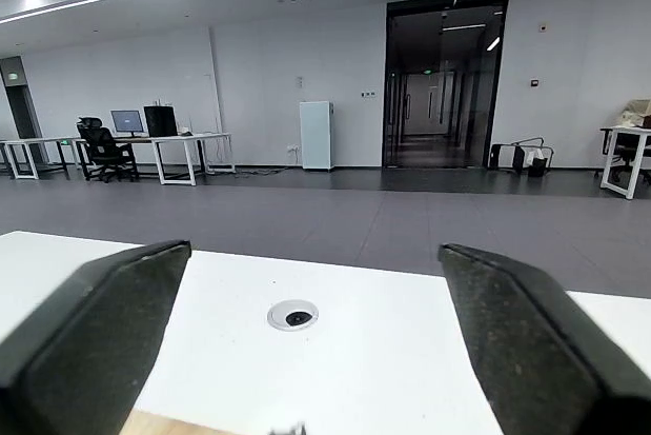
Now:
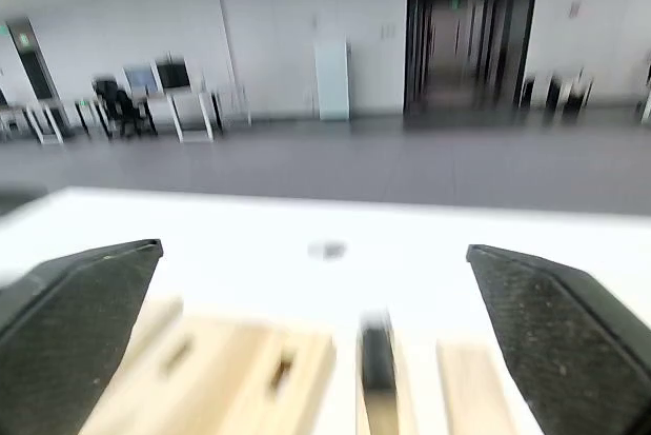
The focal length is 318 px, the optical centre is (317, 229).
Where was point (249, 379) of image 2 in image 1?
out of view
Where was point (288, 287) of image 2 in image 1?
[238, 350]
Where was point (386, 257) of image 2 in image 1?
[354, 316]
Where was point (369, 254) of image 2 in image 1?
[336, 312]
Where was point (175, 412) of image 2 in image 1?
out of view
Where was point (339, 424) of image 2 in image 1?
out of view
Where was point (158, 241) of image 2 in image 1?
on the gripper
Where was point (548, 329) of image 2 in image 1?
on the gripper
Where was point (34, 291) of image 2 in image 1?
on the gripper
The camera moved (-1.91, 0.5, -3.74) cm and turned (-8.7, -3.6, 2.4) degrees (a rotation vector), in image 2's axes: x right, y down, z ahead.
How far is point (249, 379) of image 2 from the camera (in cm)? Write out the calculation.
Match in image 1: out of view, so can't triangulate
Depth: about 23.1 cm
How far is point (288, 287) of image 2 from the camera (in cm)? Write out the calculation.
Match in image 1: (238, 350)
Lens distortion: small
Without the rotation = (238, 350) rotated by (8.7, 3.6, -2.4) degrees = (266, 299)
Disparity in x = 266 - 288 = -22 px
Pixels from centre = 266 - 317 = -51 px
Depth = (focal length * move right - pixels from centre * move ahead) / disparity = (318 * (-1.91) - (-51) * (-3.74)) / (-22) = (-607.38 - 190.74) / (-22) = -798.12 / (-22) = 36.3 cm
